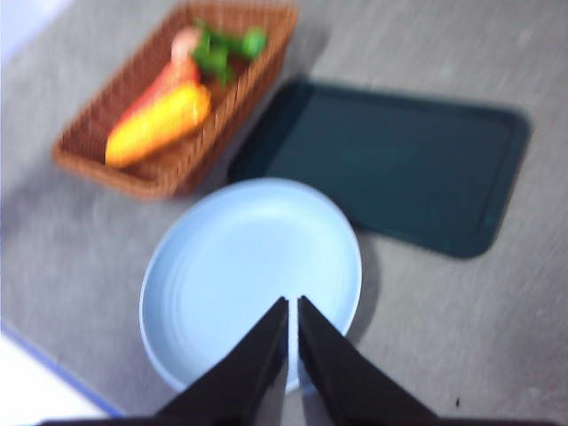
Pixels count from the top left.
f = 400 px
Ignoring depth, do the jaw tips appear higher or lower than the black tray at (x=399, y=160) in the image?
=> Lower.
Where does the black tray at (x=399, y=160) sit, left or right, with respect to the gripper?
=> Right.
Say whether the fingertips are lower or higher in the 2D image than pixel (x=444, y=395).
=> Higher.
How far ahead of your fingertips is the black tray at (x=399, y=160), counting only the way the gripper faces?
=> Roughly 26.3 centimeters.
